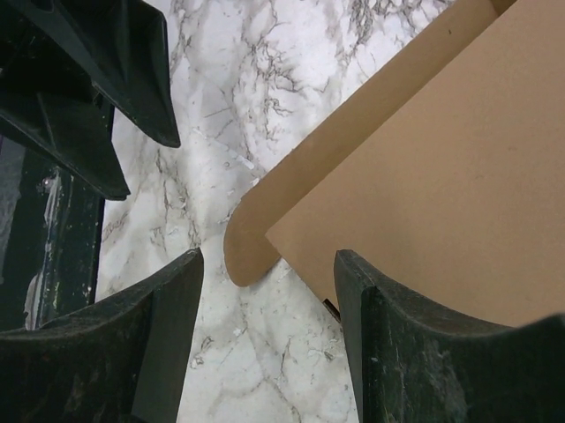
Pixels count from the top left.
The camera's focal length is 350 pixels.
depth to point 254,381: 27.0 cm
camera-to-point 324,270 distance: 21.6 cm
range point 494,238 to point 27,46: 27.4 cm
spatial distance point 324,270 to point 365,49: 23.3 cm
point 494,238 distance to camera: 19.3 cm
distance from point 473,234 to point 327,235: 8.4 cm
